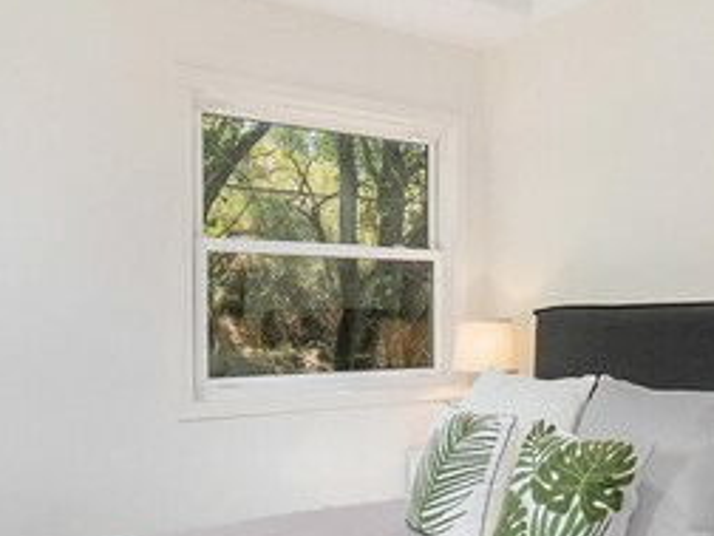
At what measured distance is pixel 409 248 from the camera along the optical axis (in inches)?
158

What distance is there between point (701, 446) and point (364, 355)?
79.3 inches

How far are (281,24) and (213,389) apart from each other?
1.49m

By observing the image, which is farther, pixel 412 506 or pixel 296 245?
pixel 296 245

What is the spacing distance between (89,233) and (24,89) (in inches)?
20.2

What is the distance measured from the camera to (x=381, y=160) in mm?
3988

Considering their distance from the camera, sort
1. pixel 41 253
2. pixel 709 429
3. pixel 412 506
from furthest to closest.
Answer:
pixel 41 253
pixel 412 506
pixel 709 429

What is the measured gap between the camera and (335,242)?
12.6 ft

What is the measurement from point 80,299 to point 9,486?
2.21 ft

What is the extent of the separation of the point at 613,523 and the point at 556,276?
1.81 meters

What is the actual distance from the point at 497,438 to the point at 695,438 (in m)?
0.58

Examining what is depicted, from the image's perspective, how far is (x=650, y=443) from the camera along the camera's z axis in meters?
2.14

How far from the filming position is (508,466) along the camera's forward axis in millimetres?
2383

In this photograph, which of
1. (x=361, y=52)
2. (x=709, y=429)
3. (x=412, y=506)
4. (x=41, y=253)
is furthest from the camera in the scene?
(x=361, y=52)

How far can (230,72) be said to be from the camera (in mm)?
3562

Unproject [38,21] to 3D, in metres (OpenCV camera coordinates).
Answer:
(-1.04, -0.82, 3.27)

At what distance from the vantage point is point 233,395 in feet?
11.5

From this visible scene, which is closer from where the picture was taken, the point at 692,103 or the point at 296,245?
the point at 692,103

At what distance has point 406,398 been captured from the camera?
12.6ft

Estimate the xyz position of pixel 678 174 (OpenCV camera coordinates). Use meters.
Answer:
(1.19, -0.35, 3.06)

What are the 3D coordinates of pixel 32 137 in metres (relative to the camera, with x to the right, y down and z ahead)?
(-1.06, -0.42, 3.22)

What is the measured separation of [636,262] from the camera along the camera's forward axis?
323 cm

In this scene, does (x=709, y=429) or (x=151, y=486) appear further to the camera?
(x=151, y=486)
